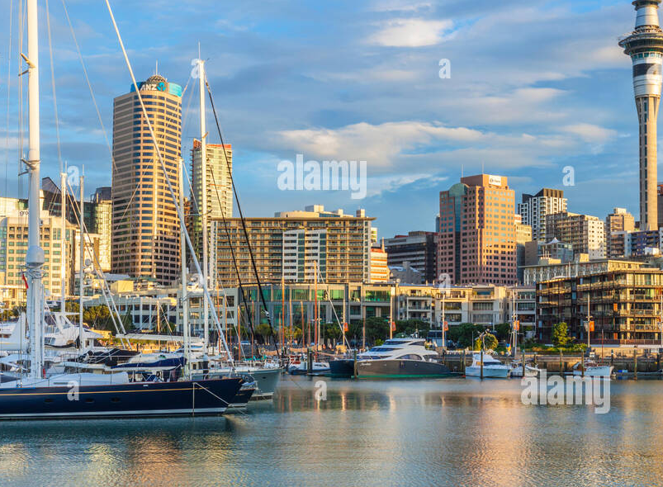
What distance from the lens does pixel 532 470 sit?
47337 millimetres

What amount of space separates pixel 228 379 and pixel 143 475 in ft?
73.8

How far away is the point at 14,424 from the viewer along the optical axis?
198 feet

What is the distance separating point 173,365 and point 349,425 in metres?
14.2

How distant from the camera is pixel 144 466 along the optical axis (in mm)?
45909

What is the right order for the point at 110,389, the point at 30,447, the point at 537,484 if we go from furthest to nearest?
the point at 110,389, the point at 30,447, the point at 537,484

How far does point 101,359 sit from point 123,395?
10.3 metres

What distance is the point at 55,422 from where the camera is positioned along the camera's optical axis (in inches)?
2417

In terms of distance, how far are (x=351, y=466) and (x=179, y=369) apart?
22.0 metres

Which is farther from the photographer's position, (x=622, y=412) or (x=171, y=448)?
(x=622, y=412)

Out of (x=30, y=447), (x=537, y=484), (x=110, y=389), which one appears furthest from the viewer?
(x=110, y=389)

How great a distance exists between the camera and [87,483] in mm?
41507

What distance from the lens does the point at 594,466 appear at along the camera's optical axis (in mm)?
48625

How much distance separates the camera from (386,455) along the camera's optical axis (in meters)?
52.0

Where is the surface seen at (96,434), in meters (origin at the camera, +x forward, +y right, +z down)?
(56.98, -14.19, 11.52)

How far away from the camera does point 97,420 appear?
204ft

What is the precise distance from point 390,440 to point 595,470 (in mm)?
14732

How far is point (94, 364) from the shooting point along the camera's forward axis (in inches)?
2660

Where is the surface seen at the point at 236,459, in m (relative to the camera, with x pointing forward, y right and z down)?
(48.52, -4.87, 11.06)

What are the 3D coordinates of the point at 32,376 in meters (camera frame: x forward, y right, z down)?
(60.62, -19.23, 8.58)

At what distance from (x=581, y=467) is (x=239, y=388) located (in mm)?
26764

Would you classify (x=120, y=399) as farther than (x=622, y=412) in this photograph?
No
